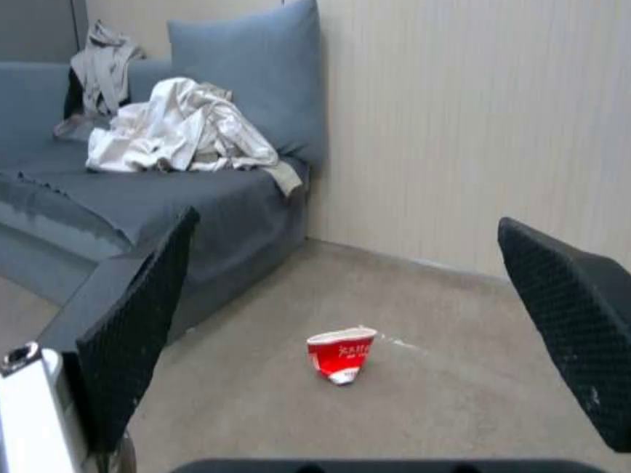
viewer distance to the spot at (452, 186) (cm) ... 114.7
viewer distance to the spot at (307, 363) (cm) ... 84.0
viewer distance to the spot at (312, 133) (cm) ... 124.7
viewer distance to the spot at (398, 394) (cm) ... 74.6
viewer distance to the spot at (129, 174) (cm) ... 104.0
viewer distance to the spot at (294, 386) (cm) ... 77.7
